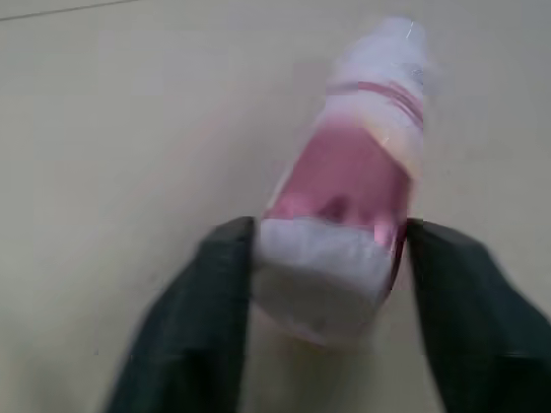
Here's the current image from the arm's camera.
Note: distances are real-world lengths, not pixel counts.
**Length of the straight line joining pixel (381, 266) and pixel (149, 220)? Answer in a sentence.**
The actual distance between pixel (381, 266) and pixel (149, 220) is close to 3.0 in.

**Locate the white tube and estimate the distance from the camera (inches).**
(359, 169), 3.7 in

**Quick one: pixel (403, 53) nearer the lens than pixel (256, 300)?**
no

